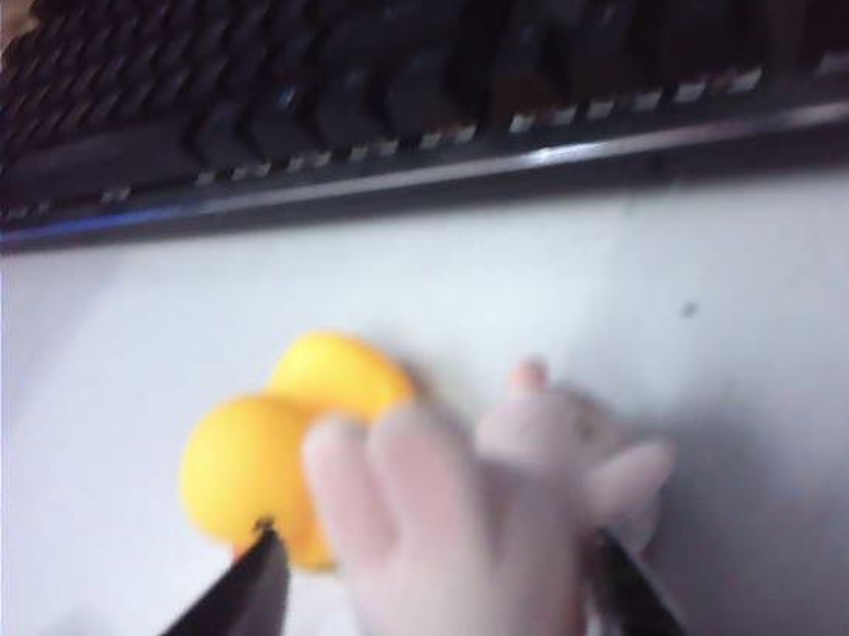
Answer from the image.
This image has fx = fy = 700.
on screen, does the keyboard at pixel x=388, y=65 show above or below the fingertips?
above
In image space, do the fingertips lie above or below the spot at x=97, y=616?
above
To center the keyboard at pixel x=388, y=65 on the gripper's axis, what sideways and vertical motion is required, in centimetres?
2.2cm to the left / 3.2cm up
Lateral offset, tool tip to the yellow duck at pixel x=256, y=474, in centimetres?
3.6cm to the left
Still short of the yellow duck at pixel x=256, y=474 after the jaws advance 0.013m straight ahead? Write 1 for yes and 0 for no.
1
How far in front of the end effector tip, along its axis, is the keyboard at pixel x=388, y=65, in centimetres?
11.0cm
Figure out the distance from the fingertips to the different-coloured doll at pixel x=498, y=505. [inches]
0.6in
